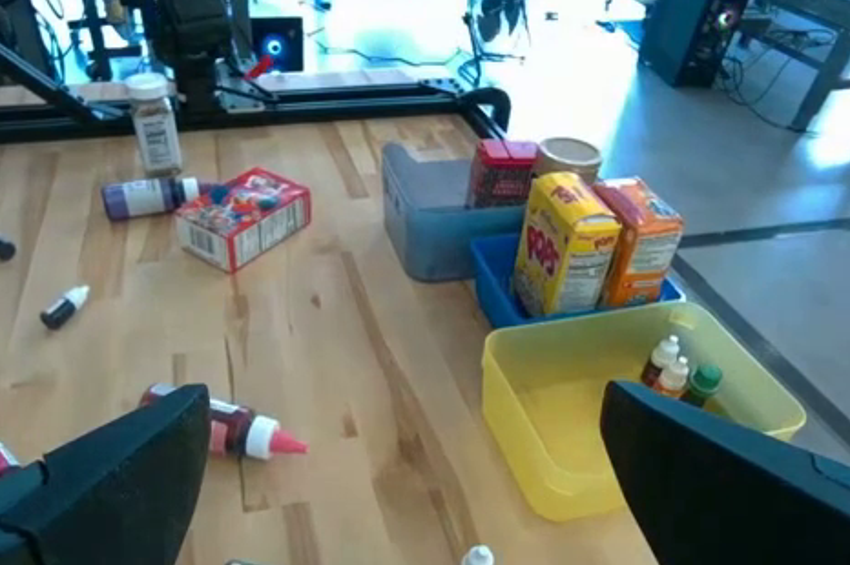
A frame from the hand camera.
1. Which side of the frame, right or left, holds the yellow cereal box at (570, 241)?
right
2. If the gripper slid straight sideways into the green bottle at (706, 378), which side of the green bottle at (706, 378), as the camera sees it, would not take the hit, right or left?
right
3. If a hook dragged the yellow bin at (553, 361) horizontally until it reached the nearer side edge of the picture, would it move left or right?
right
